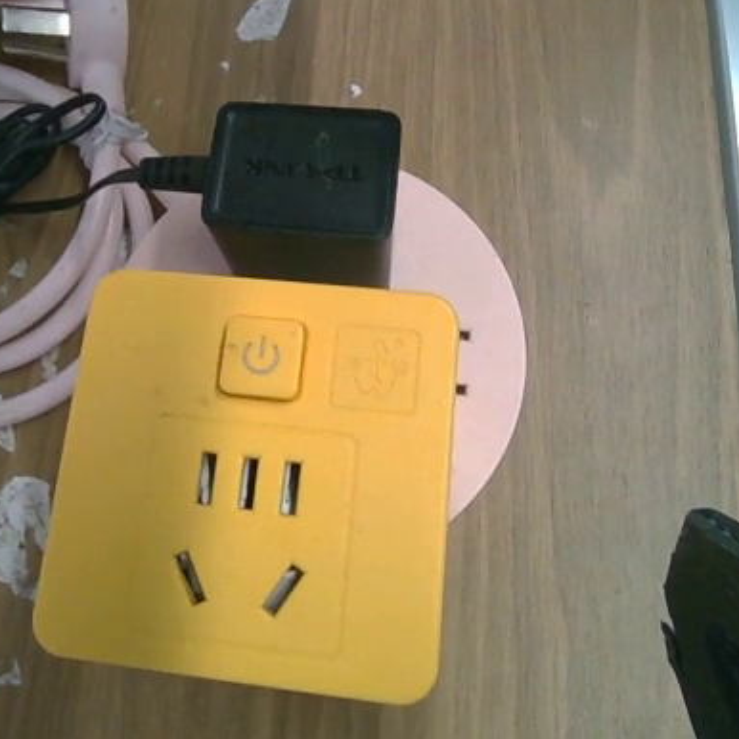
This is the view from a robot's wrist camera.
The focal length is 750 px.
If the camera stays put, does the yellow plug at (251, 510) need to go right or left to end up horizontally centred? right
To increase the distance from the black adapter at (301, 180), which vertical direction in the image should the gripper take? down
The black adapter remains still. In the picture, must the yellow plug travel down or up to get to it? up
